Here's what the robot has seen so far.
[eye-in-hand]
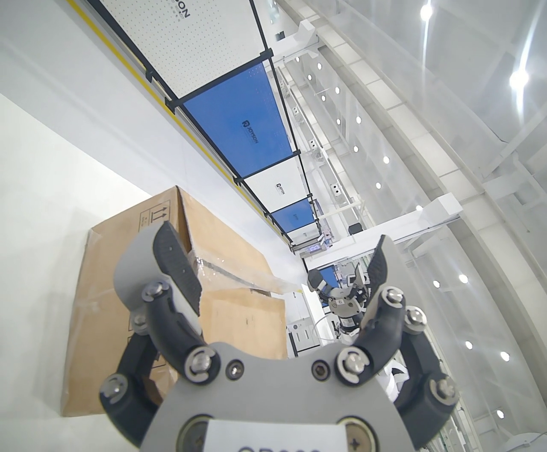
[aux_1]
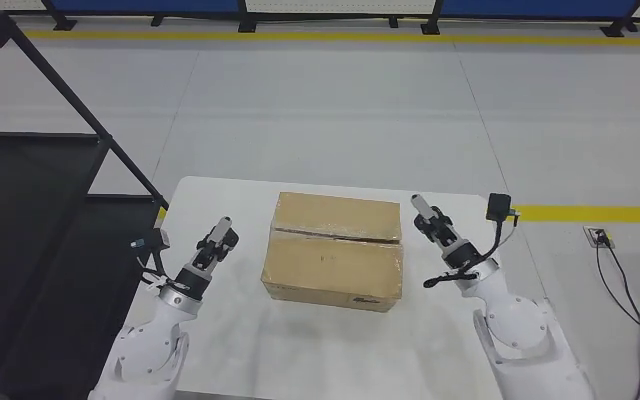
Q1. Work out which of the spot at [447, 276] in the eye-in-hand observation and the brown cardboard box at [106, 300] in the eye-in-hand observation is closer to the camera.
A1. brown cardboard box at [106, 300] in the eye-in-hand observation

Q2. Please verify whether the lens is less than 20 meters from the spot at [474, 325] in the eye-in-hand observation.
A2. yes

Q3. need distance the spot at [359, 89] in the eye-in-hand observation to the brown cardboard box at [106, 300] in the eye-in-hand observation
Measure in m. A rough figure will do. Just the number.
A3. 11.6

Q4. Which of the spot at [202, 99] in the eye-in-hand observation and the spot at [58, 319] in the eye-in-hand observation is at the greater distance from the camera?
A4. spot at [202, 99] in the eye-in-hand observation

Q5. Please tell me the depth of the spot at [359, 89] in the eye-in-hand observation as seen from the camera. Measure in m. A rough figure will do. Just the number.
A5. 9.2

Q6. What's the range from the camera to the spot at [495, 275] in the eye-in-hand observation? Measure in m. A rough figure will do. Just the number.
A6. 6.0

